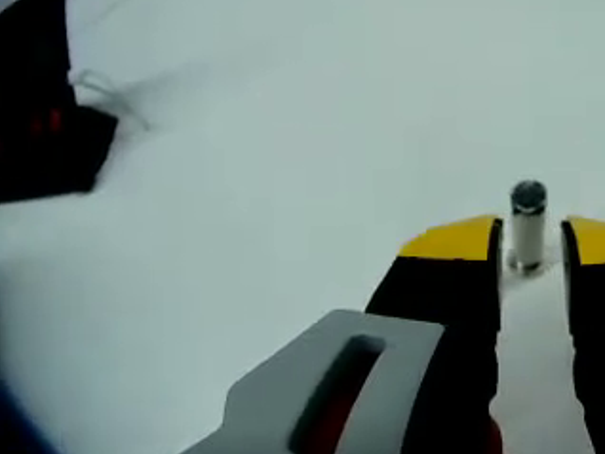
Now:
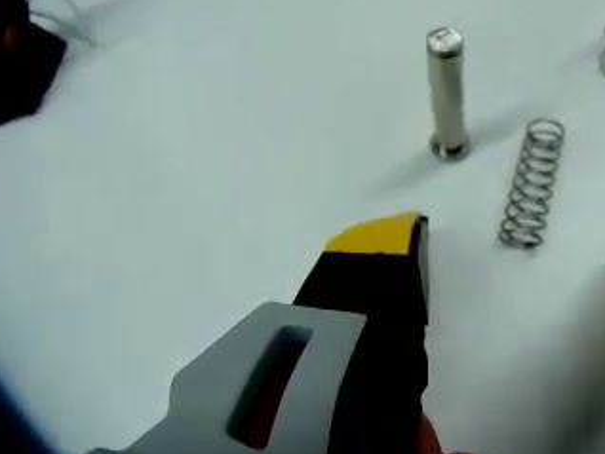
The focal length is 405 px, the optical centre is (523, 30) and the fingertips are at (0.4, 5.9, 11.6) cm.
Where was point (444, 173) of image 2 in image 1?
[522, 288]
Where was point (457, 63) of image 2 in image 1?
[541, 215]
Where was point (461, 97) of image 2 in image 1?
[542, 239]
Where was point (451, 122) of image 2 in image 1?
[532, 252]
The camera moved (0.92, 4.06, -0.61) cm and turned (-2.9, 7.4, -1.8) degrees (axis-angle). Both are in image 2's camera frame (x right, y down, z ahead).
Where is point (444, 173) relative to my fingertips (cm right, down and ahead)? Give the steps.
In image 1: (522, 288)
Lens distortion: too large to triangulate
Estimated depth ≈ 14.8 cm
Right of the camera ≈ -3.1 cm
Down from the camera ≈ 5.6 cm
Offset = (right, down, depth) − fingertips = (-3.1, 5.6, 14.8) − (0.4, 5.9, 11.6) = (-3.5, -0.3, 3.2) cm
Is that point where the fingertips would close? no
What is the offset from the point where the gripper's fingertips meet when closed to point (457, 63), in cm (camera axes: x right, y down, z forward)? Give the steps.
In image 1: (541, 215)
Lens distortion: too large to triangulate
Estimated depth ≈ 12.2 cm
Right of the camera = (x − centre x) × depth / focal length = (457 − 523) × 12.2 / 405 = -2.0 cm
Down from the camera = (y − centre y) × depth / focal length = (63 − 30) × 12.2 / 405 = 1.0 cm
Offset = (right, down, depth) − fingertips = (-2.0, 1.0, 12.2) − (0.4, 5.9, 11.6) = (-2.4, -4.9, 0.6) cm
Is that point where the fingertips would close? no
